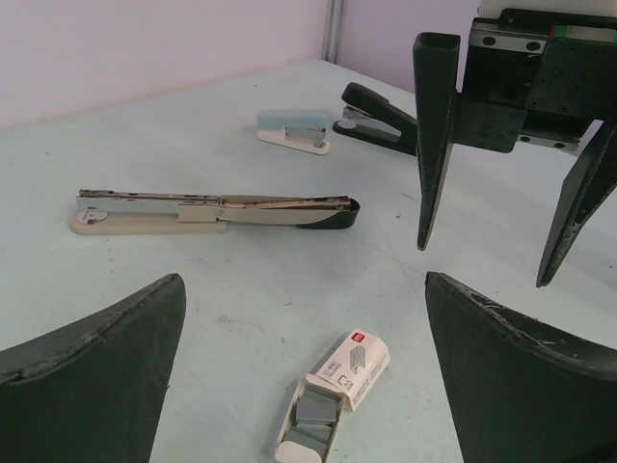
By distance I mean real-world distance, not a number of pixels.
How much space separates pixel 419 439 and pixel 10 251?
380mm

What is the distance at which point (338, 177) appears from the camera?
53.0cm

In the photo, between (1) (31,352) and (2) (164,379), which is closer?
(1) (31,352)

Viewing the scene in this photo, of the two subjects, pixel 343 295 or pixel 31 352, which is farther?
pixel 343 295

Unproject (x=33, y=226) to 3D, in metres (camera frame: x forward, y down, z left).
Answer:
(0.403, -0.005, 0.269)

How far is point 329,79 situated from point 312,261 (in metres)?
0.520

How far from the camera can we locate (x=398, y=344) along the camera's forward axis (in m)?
0.336

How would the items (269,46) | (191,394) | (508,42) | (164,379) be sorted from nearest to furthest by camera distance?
(164,379), (508,42), (191,394), (269,46)

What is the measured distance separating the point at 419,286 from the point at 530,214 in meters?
0.217

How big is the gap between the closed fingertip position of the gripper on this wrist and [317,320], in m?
0.206

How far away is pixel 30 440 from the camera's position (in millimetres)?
66

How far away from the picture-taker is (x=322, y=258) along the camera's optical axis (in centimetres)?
40.7

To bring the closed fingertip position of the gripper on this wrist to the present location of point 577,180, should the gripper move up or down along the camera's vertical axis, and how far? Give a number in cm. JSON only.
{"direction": "up", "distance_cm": 4.5}

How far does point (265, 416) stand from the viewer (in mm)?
279

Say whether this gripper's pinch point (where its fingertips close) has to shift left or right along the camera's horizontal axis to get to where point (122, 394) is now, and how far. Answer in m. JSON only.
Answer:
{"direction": "left", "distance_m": 0.043}

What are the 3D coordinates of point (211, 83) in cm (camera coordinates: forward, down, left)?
(73.7, -26.4, 17.2)

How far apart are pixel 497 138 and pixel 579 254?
0.284 m

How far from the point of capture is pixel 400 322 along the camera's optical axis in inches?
13.96

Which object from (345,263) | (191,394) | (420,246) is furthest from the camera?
(345,263)

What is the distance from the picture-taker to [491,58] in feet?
0.708

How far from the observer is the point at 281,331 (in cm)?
33.5

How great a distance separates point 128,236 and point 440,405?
0.316 meters

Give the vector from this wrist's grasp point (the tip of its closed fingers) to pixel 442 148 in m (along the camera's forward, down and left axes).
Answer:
(0.081, -0.065, -0.076)

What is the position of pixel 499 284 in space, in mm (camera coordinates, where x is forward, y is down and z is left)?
(405, 52, -188)

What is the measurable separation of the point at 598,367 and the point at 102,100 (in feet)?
2.279

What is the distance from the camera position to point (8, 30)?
0.497 m

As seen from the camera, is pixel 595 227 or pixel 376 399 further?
pixel 595 227
